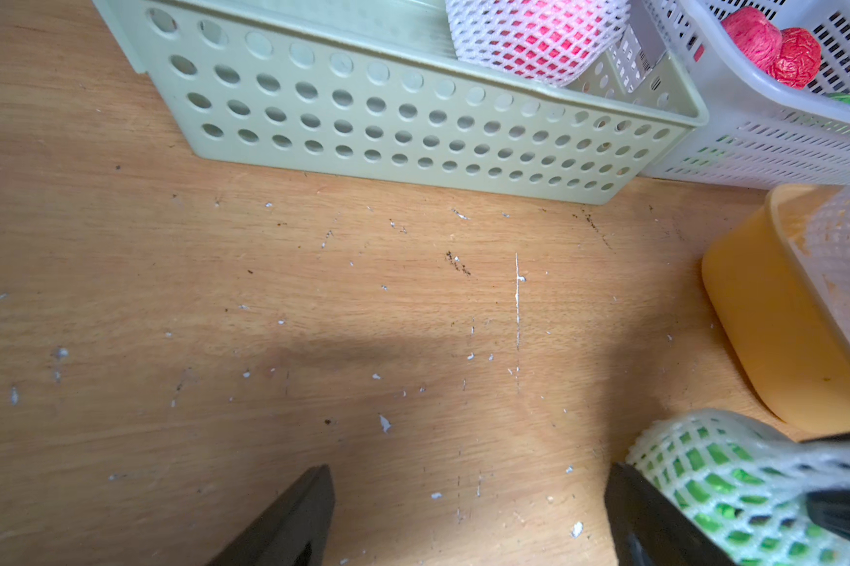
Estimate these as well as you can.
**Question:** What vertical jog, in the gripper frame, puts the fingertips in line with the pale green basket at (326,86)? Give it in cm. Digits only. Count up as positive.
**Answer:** 10.0

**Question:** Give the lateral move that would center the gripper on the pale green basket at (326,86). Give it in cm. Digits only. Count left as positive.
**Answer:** 5.9

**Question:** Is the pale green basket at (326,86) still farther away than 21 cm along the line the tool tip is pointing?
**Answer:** nope

